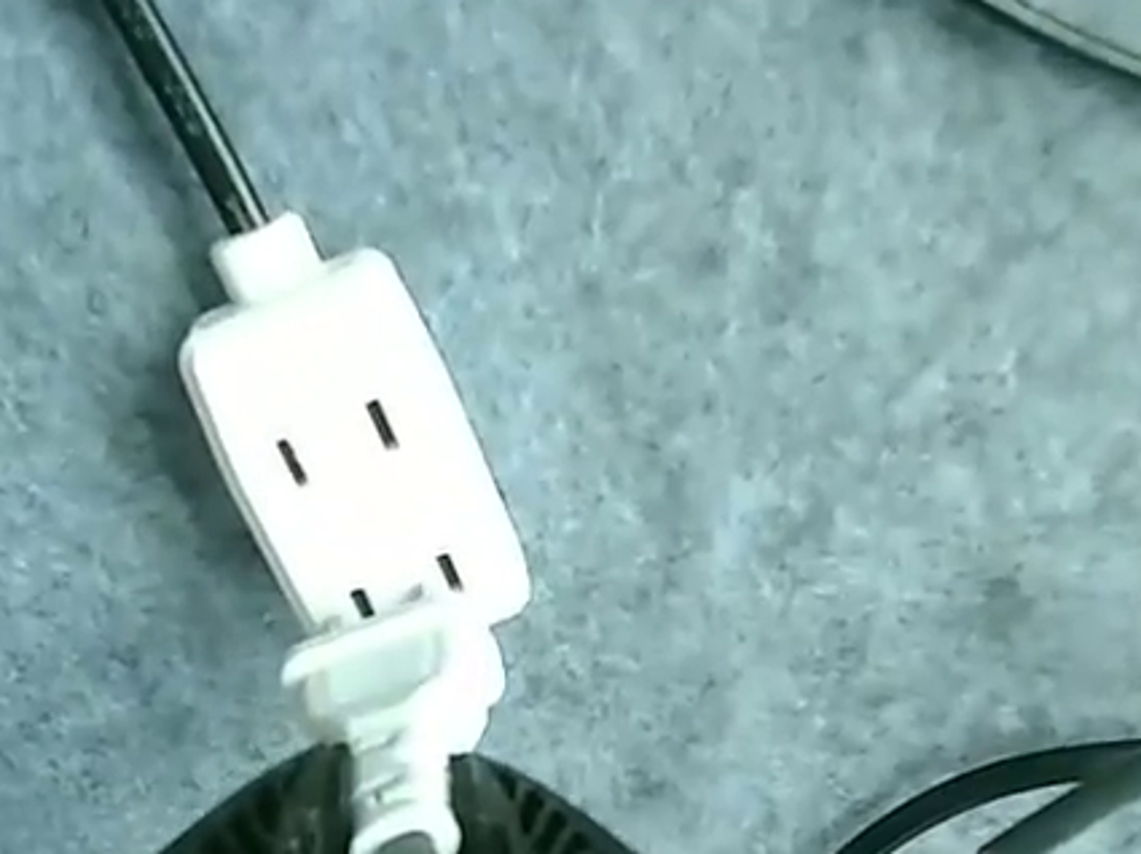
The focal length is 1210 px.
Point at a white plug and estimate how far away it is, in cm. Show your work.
Pixel: (339, 436)
Endpoints: (228, 488), (455, 391)
Apparent span = sqrt((455 - 228)^2 + (488 - 391)^2) = 247 px
Actual span ≈ 3.0 cm
Distance = focal length * actual span / apparent span = 1210 * 3.0 / 247 = 14.7 cm
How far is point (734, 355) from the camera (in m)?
0.161
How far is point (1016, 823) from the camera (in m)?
0.191
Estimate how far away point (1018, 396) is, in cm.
16.4
